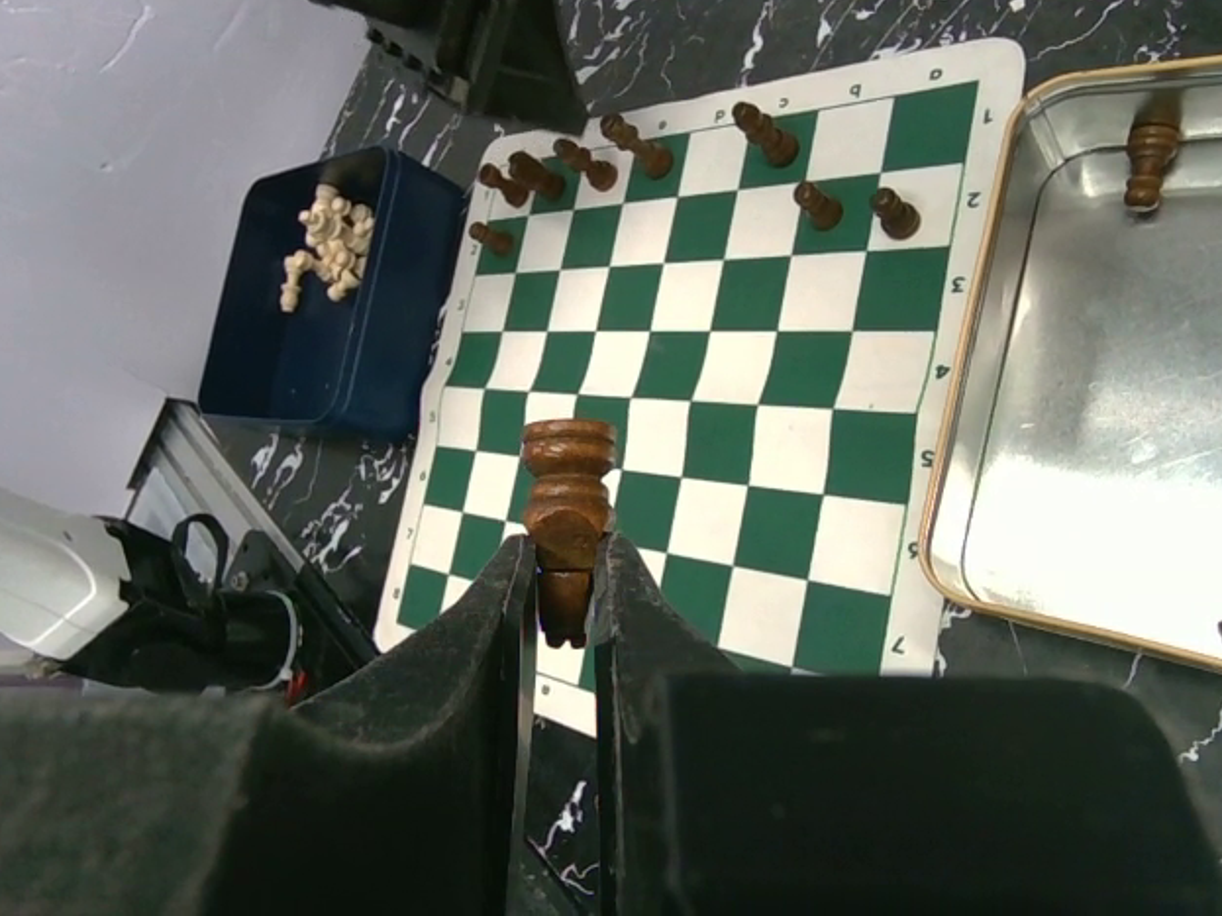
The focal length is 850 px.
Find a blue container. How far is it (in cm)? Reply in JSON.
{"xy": [318, 367], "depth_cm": 62.8}
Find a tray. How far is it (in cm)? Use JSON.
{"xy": [1189, 459], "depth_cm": 28.3}
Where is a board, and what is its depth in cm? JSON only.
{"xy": [711, 326], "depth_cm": 41.8}
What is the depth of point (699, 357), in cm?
41.8
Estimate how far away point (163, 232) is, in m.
0.694
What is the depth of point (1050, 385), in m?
0.315
